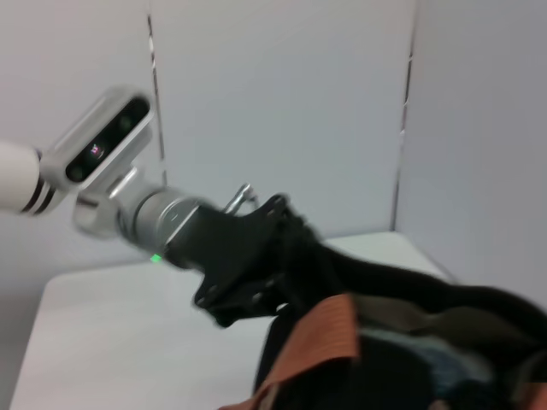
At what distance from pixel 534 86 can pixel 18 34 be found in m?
0.644

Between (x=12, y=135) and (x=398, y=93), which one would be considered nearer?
(x=12, y=135)

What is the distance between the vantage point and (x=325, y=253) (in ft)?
1.000

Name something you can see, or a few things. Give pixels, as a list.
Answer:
- handle (320, 337)

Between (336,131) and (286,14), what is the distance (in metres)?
0.202

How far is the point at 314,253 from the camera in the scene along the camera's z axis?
1.002ft

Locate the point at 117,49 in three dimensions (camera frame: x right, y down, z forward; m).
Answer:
(-0.223, -0.217, 0.720)

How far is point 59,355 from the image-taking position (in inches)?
24.93

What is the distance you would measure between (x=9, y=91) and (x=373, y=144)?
557mm

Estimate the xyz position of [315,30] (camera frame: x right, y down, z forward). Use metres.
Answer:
(0.055, -0.265, 0.782)

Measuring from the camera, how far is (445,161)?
30.64 inches

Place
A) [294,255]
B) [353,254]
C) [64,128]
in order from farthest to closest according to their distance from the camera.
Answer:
[353,254]
[64,128]
[294,255]

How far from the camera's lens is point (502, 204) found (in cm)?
66.3

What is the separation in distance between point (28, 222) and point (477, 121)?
2.165 feet

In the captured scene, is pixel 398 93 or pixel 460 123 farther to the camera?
pixel 398 93

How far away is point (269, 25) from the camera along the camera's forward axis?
761 mm

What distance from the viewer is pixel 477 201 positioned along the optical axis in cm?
71.3

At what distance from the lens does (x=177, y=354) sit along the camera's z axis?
0.632 m
